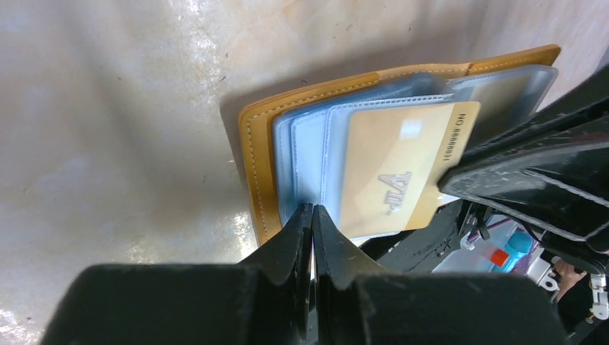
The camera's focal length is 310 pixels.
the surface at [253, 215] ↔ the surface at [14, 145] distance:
7.8 cm
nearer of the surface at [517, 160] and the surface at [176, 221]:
the surface at [176, 221]
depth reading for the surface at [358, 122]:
12.2 cm
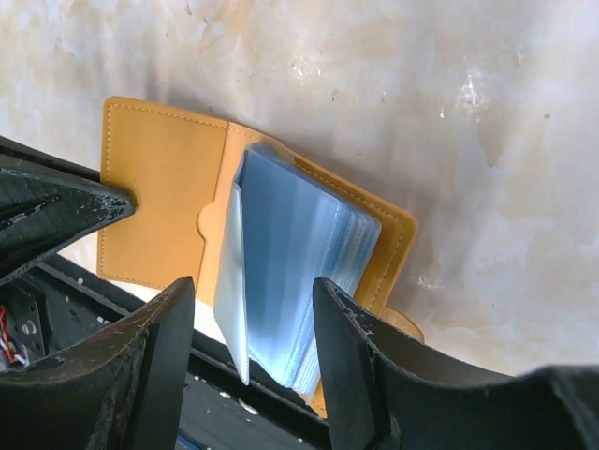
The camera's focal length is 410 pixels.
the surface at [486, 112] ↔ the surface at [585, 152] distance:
3.1 cm
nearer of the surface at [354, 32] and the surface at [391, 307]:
the surface at [354, 32]
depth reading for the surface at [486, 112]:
13.9 cm
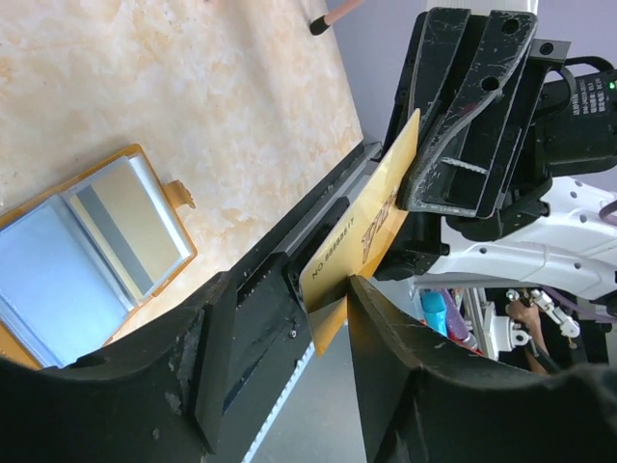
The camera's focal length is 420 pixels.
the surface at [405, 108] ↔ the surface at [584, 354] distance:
138.0 cm
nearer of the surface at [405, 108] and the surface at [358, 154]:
the surface at [405, 108]
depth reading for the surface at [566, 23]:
58.0 cm
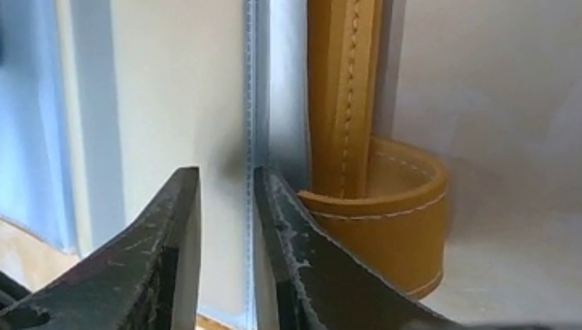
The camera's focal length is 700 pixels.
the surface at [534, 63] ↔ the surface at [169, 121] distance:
8.1 cm
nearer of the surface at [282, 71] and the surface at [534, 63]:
the surface at [534, 63]
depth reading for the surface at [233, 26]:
14.0 cm
